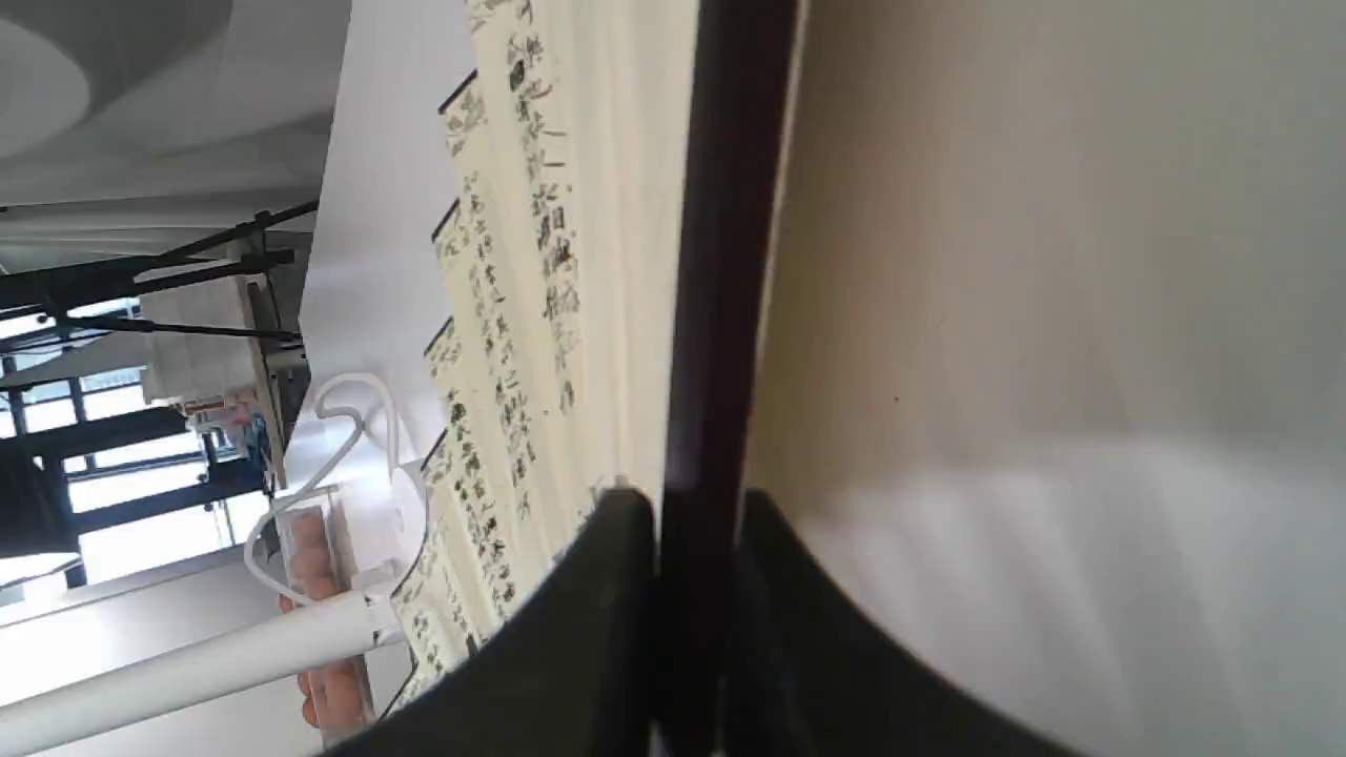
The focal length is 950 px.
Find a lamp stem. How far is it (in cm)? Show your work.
Pixel: (188, 662)
Endpoints: (184, 647), (201, 703)
Span in the image = √((201 − 184)² + (703 − 647)²) = 59 px
True span ≈ 2.7 cm
Distance from the camera = focal length × true span ÷ span in the image = 950 × 2.7 ÷ 59 = 43.5 cm
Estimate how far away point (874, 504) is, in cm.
17.9
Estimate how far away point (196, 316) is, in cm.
252.7
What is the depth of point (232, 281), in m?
2.554
